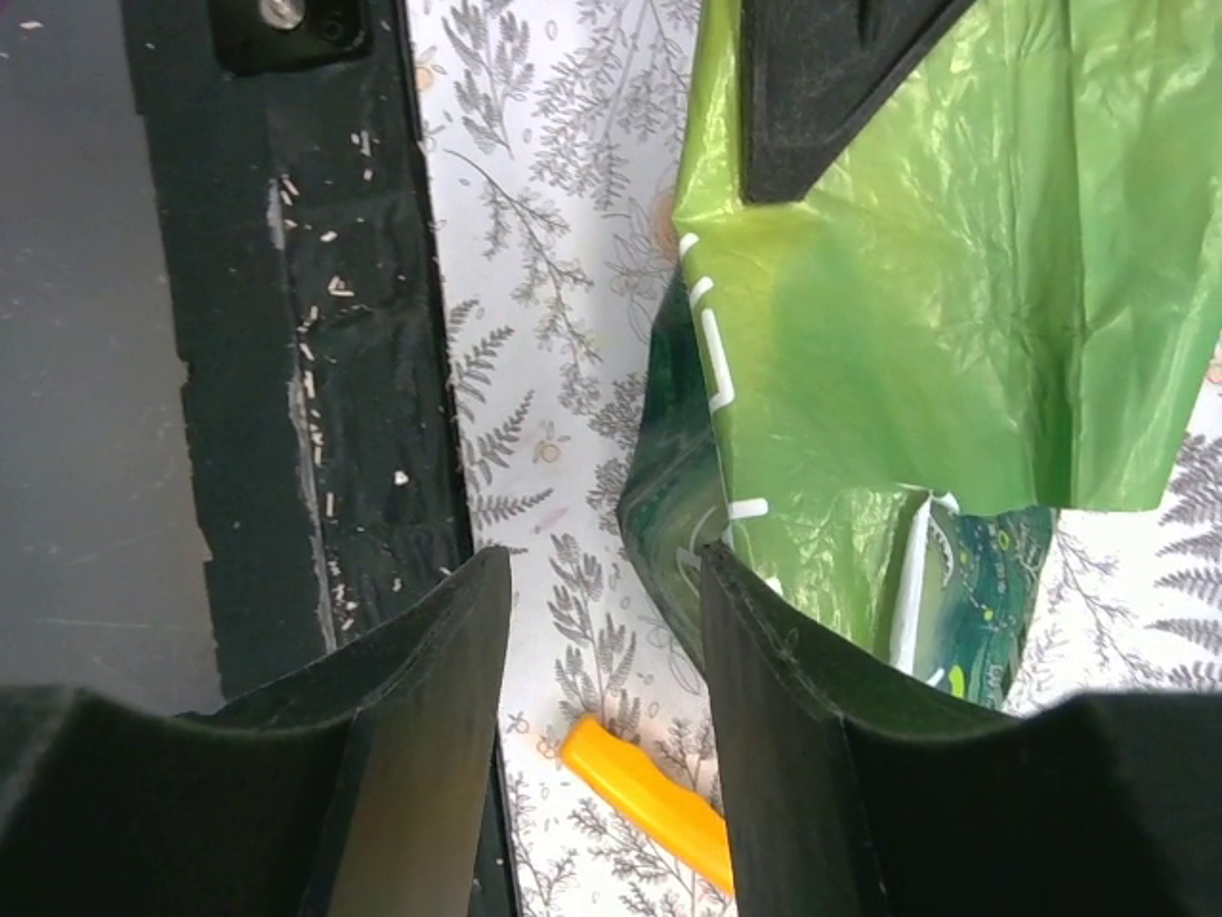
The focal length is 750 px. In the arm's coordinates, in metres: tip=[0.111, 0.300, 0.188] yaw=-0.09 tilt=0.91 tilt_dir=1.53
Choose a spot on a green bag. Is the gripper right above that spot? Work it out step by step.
Green bag: at (978, 319)
Where the gripper would land: (635, 524)
Offset right in the image ≈ 0.080 m
Offset up in the image ≈ 0.051 m
Image right, in the arm's axes = (cos(yaw), sin(yaw)) = (cos(-0.09), sin(-0.09)) = (0.996, -0.090)
Image up, in the arm's axes = (-sin(yaw), cos(yaw)) = (0.090, 0.996)
Move = offset right × image right + offset up × image up = 0.080 × (0.996, -0.090) + 0.051 × (0.090, 0.996) = (0.084, 0.044) m
New position = tip + move = (0.111, 0.300) + (0.084, 0.044) = (0.195, 0.344) m
Length of the move = √(0.084² + 0.044²) = 0.095 m
Lined up (within 0.02 m)? 0.095 ≥ 0.02, so no
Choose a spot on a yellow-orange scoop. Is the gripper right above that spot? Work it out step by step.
Yellow-orange scoop: at (613, 765)
Where the gripper would land: (635, 524)
Offset right in the image ≈ -0.007 m
Offset up in the image ≈ -0.095 m
Image right, in the arm's axes = (cos(yaw), sin(yaw)) = (cos(-0.09), sin(-0.09)) = (0.996, -0.090)
Image up, in the arm's axes = (-sin(yaw), cos(yaw)) = (0.090, 0.996)
Move = offset right × image right + offset up × image up = -0.007 × (0.996, -0.090) + (-0.095) × (0.090, 0.996) = (-0.016, -0.094) m
New position = tip + move = (0.111, 0.300) + (-0.016, -0.094) = (0.095, 0.206) m
Length of the move = √((-0.016)² + (-0.094)²) = 0.095 m
Lined up (within 0.02 m)? 0.095 ≥ 0.02, so no
